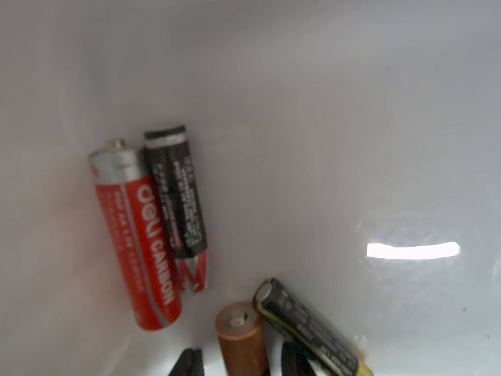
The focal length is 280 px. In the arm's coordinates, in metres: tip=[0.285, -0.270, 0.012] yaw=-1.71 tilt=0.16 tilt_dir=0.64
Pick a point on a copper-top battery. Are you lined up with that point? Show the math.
Copper-top battery: pixel (242, 345)
Going straight down, the gripper lands at: (244, 363)
Error right in the image ≈ 0.000 m
Error up in the image ≈ 0.018 m
Image right, in the arm's axes = (cos(yaw), sin(yaw)) = (cos(-1.71), sin(-1.71)) = (-0.139, -0.990)
Image up, in the arm's axes = (-sin(yaw), cos(yaw)) = (0.990, -0.139)
Move = error right · image right + error up · image up = 0.000 · (-0.139, -0.990) + 0.018 · (0.990, -0.139) = (0.018, -0.003) m
Target = tip + move = (0.285, -0.270) + (0.018, -0.003) = (0.303, -0.273) m
Distance to move = √(0.018² + (-0.003)²) = 0.018 m
Lined up (within 0.02 m)? 0.018 < 0.02, so yes
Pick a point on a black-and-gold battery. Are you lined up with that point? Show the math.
Black-and-gold battery: pixel (316, 341)
Going straight down, the gripper lands at: (244, 363)
Error right in the image ≈ 0.022 m
Error up in the image ≈ 0.018 m
Image right, in the arm's axes = (cos(yaw), sin(yaw)) = (cos(-1.71), sin(-1.71)) = (-0.139, -0.990)
Image up, in the arm's axes = (-sin(yaw), cos(yaw)) = (0.990, -0.139)
Move = error right · image right + error up · image up = 0.022 · (-0.139, -0.990) + 0.018 · (0.990, -0.139) = (0.015, -0.024) m
Target = tip + move = (0.285, -0.270) + (0.015, -0.024) = (0.300, -0.294) m
Distance to move = √(0.015² + (-0.024)²) = 0.028 m
Lined up (within 0.02 m)? 0.028 ≥ 0.02, so no
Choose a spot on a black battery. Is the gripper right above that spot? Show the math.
Black battery: pixel (180, 202)
Going straight down, the gripper lands at: (244, 363)
Error right in the image ≈ -0.015 m
Error up in the image ≈ 0.056 m
Image right, in the arm's axes = (cos(yaw), sin(yaw)) = (cos(-1.71), sin(-1.71)) = (-0.139, -0.990)
Image up, in the arm's axes = (-sin(yaw), cos(yaw)) = (0.990, -0.139)
Move = error right · image right + error up · image up = -0.015 · (-0.139, -0.990) + 0.056 · (0.990, -0.139) = (0.058, 0.007) m
Target = tip + move = (0.285, -0.270) + (0.058, 0.007) = (0.343, -0.263) m
Distance to move = √(0.058² + 0.007²) = 0.058 m
Lined up (within 0.02 m)? 0.058 ≥ 0.02, so no
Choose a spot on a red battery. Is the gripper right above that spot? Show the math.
Red battery: pixel (136, 237)
Going straight down, the gripper lands at: (244, 363)
Error right in the image ≈ -0.027 m
Error up in the image ≈ 0.048 m
Image right, in the arm's axes = (cos(yaw), sin(yaw)) = (cos(-1.71), sin(-1.71)) = (-0.139, -0.990)
Image up, in the arm's axes = (-sin(yaw), cos(yaw)) = (0.990, -0.139)
Move = error right · image right + error up · image up = -0.027 · (-0.139, -0.990) + 0.048 · (0.990, -0.139) = (0.051, 0.020) m
Target = tip + move = (0.285, -0.270) + (0.051, 0.020) = (0.336, -0.250) m
Distance to move = √(0.051² + 0.020²) = 0.055 m
Lined up (within 0.02 m)? 0.055 ≥ 0.02, so no
